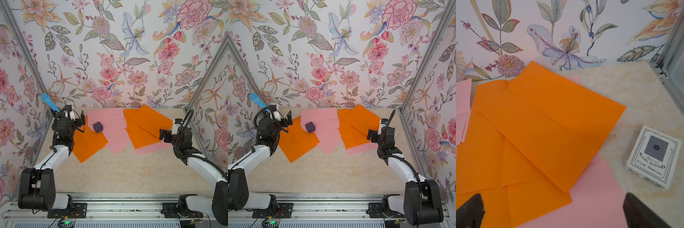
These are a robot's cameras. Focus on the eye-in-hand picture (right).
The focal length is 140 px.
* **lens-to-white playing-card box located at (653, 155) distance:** 0.25m.
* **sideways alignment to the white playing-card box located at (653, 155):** Right by 0.18m.
